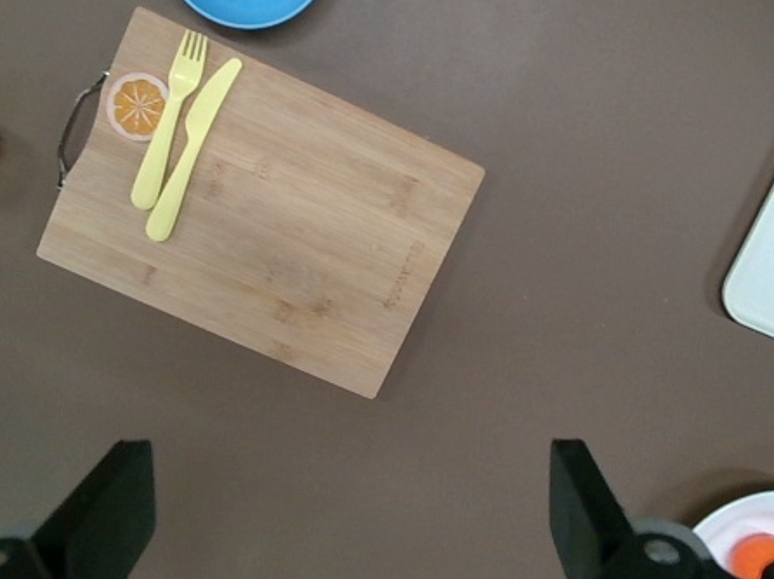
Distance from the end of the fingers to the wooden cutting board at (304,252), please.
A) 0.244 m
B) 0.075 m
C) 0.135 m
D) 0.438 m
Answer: D) 0.438 m
